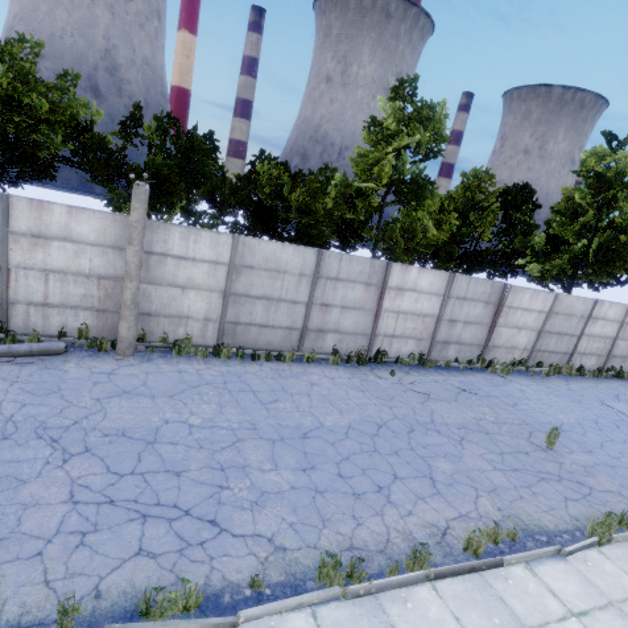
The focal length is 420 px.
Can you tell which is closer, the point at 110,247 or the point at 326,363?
the point at 110,247

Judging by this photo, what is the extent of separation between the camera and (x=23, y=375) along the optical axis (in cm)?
957

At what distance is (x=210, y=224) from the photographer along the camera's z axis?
17192mm

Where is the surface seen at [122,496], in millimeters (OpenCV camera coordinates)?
(-3081, 2943, 6601)

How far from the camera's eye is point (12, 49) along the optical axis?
13.9m

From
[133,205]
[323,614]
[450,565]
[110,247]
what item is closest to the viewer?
[323,614]

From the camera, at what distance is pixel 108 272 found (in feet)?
39.3

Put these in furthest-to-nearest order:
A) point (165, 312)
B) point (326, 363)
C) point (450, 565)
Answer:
point (326, 363)
point (165, 312)
point (450, 565)

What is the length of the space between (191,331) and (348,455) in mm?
6758

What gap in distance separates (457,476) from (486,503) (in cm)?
87

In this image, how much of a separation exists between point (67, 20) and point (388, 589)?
8020 cm

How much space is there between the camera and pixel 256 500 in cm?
719

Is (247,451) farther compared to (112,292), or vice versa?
(112,292)

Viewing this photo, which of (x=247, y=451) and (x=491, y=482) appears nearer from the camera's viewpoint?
(x=247, y=451)

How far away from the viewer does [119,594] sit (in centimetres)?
503

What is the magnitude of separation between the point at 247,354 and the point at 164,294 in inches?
127

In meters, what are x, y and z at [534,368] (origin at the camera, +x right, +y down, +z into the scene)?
(10.25, 2.59, 19.65)

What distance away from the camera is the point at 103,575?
5.22 metres

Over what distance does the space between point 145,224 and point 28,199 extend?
2.94 m

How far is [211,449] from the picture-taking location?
8.36m

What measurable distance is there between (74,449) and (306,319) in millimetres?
8644

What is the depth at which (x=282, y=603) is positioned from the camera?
5231 millimetres

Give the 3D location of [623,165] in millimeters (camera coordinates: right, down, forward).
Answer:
(15363, -7310, 21548)
